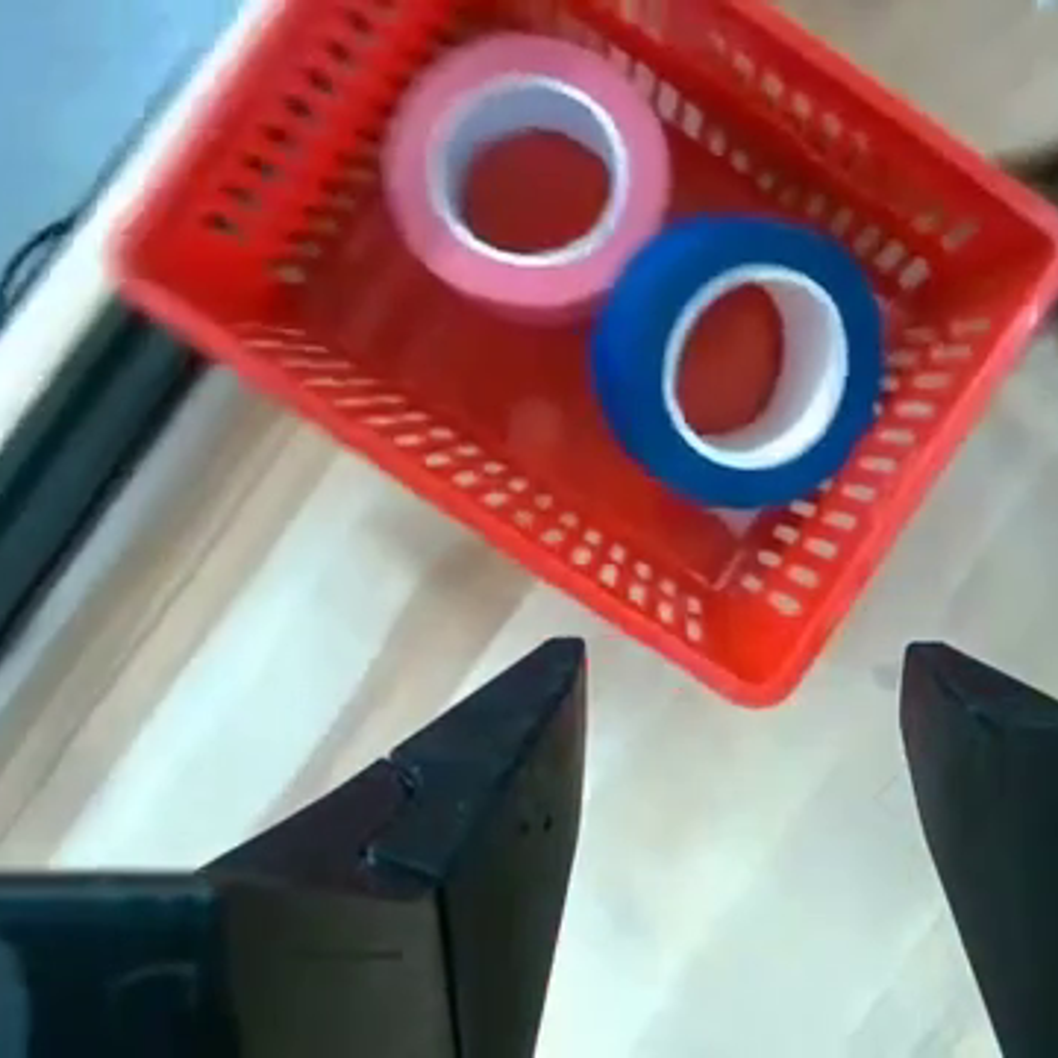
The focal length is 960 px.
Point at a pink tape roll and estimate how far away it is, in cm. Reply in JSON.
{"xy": [521, 83], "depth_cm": 20.8}
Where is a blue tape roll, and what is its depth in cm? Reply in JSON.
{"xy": [762, 465], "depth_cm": 20.8}
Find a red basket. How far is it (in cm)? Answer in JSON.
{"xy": [265, 265], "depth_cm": 21.1}
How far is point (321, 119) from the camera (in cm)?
20.1
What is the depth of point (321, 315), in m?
0.229
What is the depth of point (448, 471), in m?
0.191
